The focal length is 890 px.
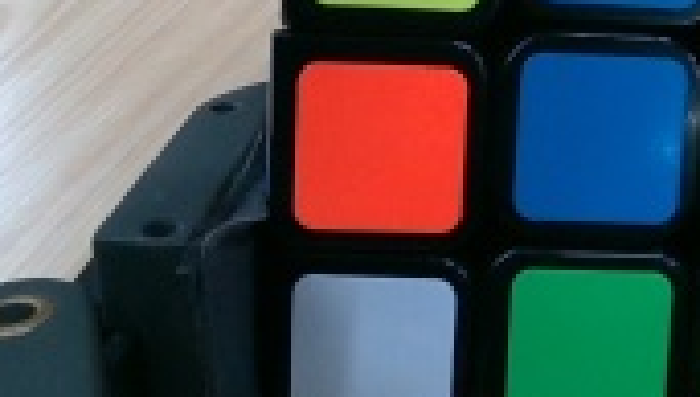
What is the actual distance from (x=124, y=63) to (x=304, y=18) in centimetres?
16.2

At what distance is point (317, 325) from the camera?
0.278ft

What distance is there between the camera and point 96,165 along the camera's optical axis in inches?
8.33

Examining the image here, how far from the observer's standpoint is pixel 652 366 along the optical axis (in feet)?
0.269

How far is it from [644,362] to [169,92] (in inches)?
6.45

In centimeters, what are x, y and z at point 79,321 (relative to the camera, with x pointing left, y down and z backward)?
(2.0, 0.9, -7.3)

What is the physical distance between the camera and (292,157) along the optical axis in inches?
3.23

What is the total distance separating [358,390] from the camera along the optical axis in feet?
0.281

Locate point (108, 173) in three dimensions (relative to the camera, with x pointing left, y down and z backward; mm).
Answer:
(54, -6, -210)

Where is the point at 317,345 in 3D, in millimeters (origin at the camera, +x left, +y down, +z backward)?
(3, 14, -85)

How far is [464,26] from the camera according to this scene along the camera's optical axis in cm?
7.8

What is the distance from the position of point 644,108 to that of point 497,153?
0.046 ft

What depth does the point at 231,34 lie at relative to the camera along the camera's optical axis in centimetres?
23.4

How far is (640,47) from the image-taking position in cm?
7.7

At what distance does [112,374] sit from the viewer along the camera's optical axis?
7.3 centimetres

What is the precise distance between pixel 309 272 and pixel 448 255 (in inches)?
0.51
